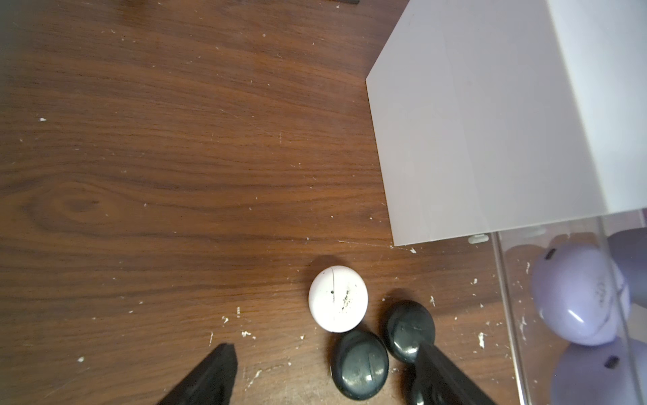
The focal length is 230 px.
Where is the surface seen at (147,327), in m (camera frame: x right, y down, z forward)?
(-0.125, 0.074, 0.160)

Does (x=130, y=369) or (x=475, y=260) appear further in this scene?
(x=475, y=260)

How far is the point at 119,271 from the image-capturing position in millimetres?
161

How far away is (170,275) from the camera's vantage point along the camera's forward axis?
16.9cm

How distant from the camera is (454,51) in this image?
0.137 m

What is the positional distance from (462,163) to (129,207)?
0.233 metres

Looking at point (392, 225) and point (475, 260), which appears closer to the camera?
point (392, 225)

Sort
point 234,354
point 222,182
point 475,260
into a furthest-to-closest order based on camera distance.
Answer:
1. point 475,260
2. point 222,182
3. point 234,354

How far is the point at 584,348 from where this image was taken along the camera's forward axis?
0.382ft

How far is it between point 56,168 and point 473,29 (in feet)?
0.923

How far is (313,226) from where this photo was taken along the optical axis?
0.203 meters

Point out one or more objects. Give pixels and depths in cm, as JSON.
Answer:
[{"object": "white case", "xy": [337, 297], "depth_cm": 17.9}]

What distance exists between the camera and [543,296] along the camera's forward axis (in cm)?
11.7

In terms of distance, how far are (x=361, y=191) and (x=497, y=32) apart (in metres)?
0.135

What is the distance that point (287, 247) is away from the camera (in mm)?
194

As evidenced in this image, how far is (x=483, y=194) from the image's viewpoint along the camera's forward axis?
5.09 inches

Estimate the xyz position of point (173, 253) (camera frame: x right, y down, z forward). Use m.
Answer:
(-0.113, 0.026, 0.171)

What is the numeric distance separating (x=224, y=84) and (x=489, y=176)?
213 millimetres
